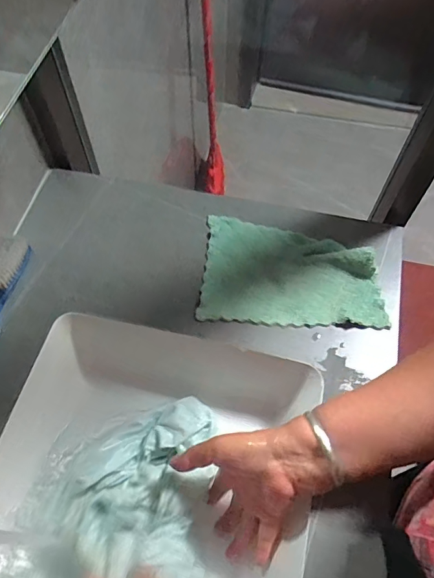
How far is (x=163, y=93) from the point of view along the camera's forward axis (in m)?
1.233

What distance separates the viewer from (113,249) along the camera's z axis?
58.5cm

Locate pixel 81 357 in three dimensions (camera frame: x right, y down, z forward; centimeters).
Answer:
(-18.3, 9.2, 57.8)

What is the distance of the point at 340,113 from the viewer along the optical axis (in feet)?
5.198

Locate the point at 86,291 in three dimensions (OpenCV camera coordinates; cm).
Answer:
(-16.6, 0.3, 55.0)

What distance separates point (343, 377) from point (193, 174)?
108.8cm

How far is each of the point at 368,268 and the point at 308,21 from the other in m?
0.629

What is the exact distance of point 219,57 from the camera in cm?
158.7

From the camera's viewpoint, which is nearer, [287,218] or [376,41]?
[287,218]

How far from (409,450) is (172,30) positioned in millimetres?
1117

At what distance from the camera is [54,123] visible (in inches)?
24.28

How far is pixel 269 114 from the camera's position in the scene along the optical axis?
1.699 meters

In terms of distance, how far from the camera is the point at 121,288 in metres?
0.558

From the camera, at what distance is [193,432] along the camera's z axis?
52.3 cm

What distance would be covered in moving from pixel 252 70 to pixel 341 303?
4.210 feet

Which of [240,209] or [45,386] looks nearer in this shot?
[45,386]

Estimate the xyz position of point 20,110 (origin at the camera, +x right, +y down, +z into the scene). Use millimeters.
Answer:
(-257, -231, 579)

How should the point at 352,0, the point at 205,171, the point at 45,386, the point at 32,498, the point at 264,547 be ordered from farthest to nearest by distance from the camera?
1. the point at 205,171
2. the point at 352,0
3. the point at 45,386
4. the point at 32,498
5. the point at 264,547

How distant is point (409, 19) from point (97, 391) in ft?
2.637

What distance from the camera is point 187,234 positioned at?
1.962 feet

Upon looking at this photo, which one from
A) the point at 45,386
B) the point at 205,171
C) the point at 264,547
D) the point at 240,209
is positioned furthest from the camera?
the point at 205,171

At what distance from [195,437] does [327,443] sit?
18.7 centimetres

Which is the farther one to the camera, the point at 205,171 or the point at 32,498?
the point at 205,171
